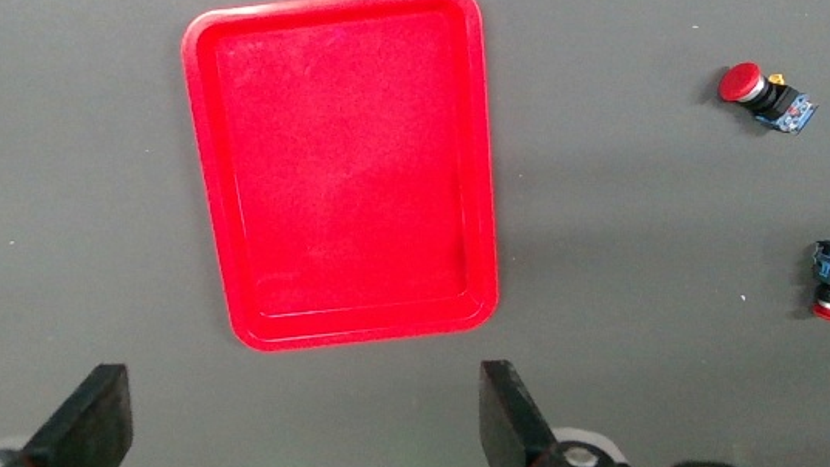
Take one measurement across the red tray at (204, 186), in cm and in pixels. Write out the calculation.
Physical size ≈ 26.8 cm
Edge pixels: (206, 188), (491, 151)
Size in the image = sqrt((491 - 206)^2 + (188 - 151)^2) = 287 px
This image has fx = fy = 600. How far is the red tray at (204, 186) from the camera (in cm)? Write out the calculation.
Depth = focal length * physical size / size in the image = 600 * 26.8 / 287 = 56.0 cm
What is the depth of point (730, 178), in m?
0.589
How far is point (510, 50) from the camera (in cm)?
55.6
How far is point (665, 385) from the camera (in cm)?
64.5
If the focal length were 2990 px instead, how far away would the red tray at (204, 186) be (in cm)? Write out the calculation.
Depth = focal length * physical size / size in the image = 2990 * 26.8 / 287 = 279.2 cm
